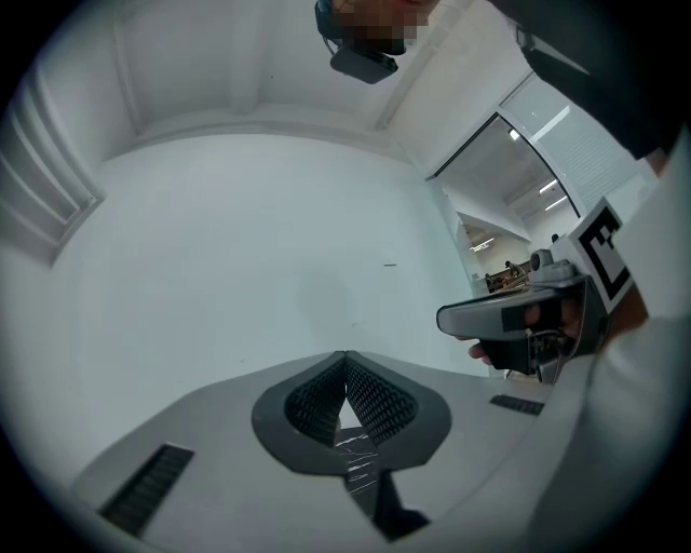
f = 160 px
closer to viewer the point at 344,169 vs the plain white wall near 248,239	The plain white wall near 248,239.
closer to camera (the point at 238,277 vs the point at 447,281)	The point at 238,277.
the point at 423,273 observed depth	38.3 inches.
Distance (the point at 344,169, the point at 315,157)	8.3 inches.
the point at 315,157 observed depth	36.8 inches.
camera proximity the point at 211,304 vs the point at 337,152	The point at 211,304.
